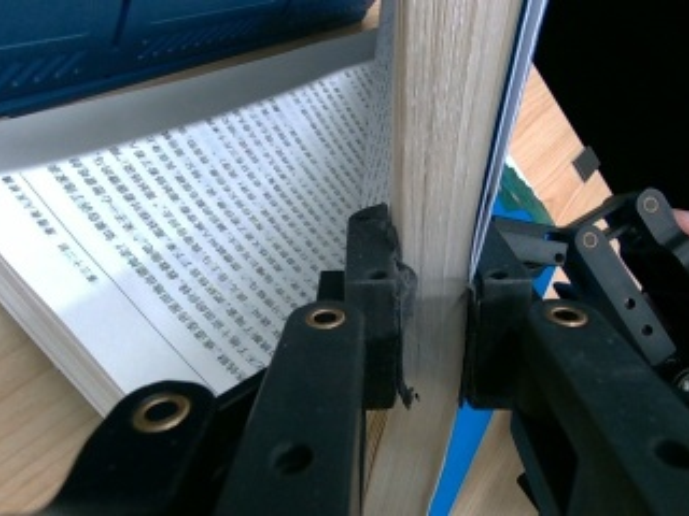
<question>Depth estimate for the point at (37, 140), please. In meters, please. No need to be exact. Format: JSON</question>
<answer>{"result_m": 0.17}</answer>
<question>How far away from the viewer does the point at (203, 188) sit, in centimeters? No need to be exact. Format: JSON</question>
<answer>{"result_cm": 20}</answer>
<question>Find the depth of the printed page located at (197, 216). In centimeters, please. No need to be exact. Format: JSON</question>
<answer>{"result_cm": 19}</answer>
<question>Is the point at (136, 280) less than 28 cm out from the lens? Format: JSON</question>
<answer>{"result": true}</answer>
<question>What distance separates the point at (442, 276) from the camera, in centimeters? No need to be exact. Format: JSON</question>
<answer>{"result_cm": 9}</answer>
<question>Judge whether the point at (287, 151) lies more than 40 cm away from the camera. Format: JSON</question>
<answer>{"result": false}</answer>
